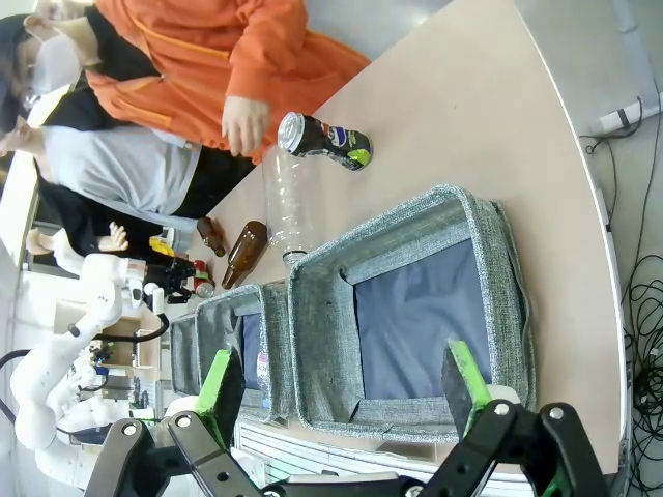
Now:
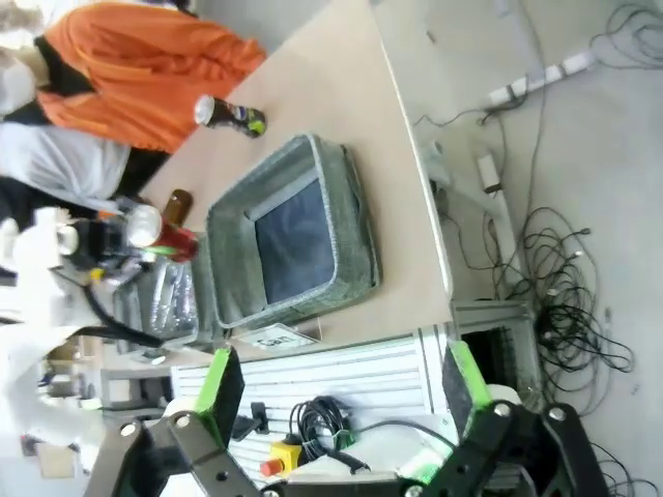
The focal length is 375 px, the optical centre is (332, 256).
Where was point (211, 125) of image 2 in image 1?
[300, 153]
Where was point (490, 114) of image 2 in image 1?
[600, 141]
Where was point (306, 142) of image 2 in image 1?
[450, 201]
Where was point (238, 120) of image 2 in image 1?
[336, 147]
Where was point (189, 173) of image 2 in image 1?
[266, 201]
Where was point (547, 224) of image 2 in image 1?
[657, 274]
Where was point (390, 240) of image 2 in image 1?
[555, 355]
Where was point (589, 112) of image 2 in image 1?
out of view
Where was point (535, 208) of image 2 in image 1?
[644, 255]
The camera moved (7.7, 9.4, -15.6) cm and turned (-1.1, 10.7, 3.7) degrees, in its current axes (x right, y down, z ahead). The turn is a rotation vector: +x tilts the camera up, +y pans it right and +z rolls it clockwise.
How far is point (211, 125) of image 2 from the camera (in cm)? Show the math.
Match in image 1: (300, 153)
Lens distortion: too large to triangulate
Depth by eye ≈ 62.3 cm
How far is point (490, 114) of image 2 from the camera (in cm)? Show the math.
Match in image 1: (600, 141)
Lens distortion: too large to triangulate
Depth by eye ≈ 135.9 cm
